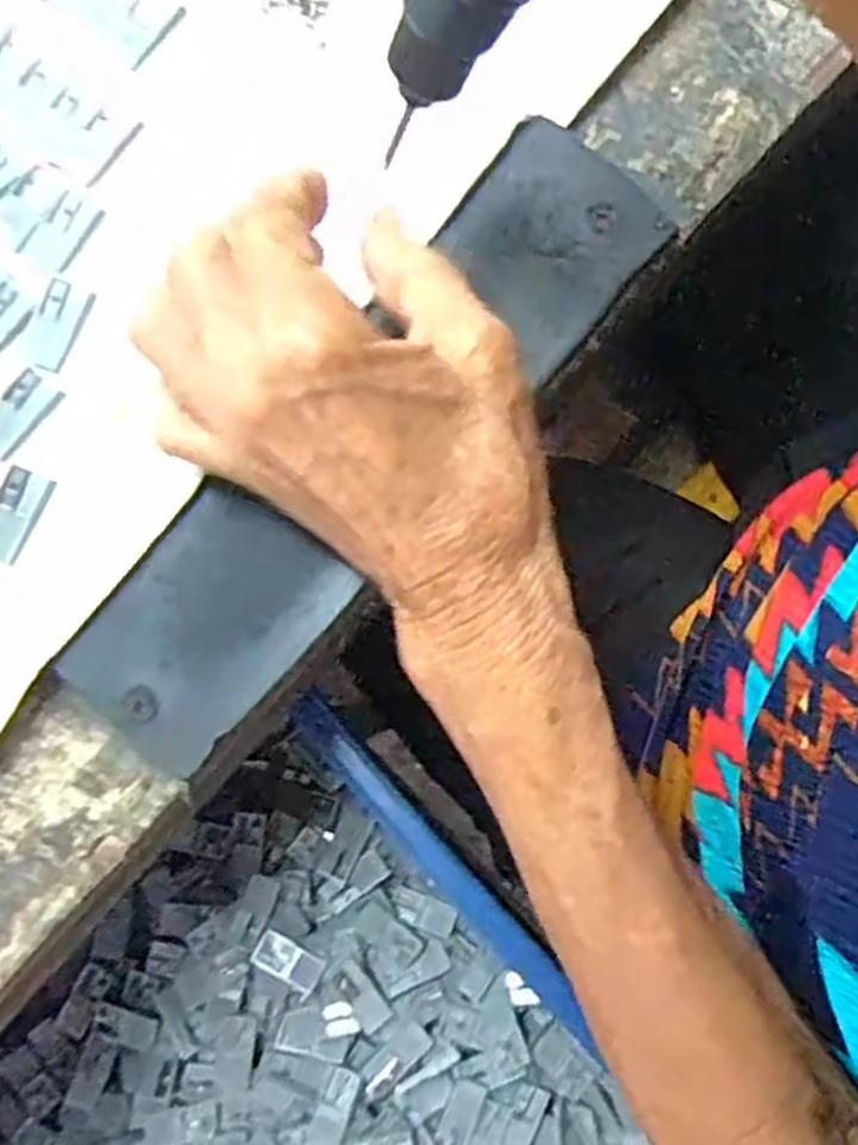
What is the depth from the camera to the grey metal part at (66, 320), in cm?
28.1
